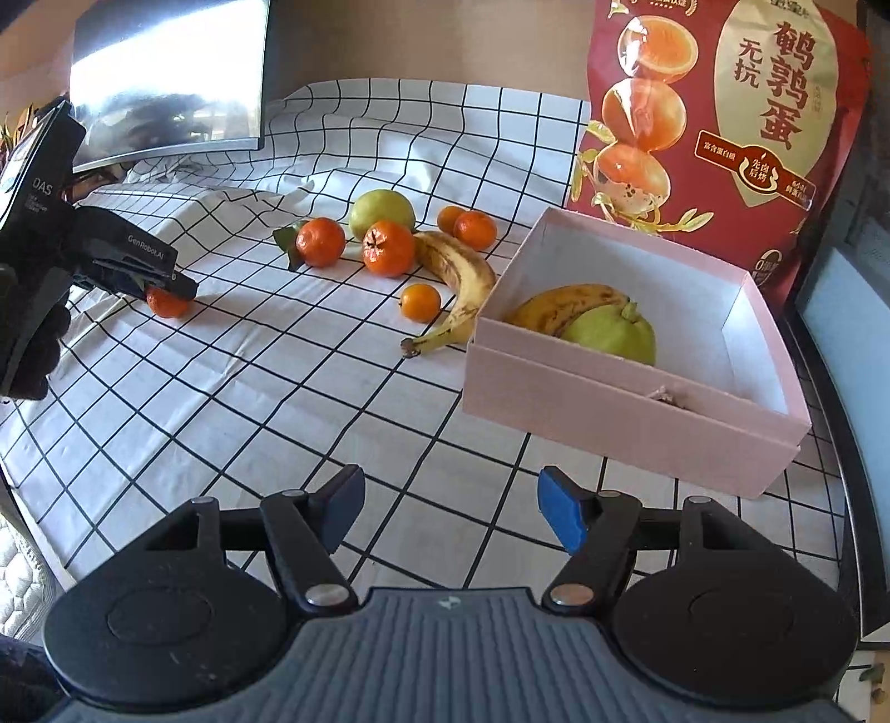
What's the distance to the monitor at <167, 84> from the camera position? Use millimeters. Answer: The estimated depth of the monitor at <167, 84> from the camera is 402 millimeters.
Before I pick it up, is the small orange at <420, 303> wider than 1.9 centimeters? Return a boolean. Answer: true
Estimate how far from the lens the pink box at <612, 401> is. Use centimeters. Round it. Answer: The estimated depth of the pink box at <612, 401> from the camera is 20 centimeters.
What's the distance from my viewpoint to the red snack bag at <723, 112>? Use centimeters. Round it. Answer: In camera coordinates, the red snack bag at <723, 112> has a depth of 24 centimeters.
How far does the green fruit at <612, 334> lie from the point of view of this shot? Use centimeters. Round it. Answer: From the viewpoint of this photo, the green fruit at <612, 334> is 20 centimeters away.
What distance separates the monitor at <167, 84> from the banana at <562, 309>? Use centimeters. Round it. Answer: In the real scene, the monitor at <167, 84> and the banana at <562, 309> are separated by 66 centimeters, point to point.
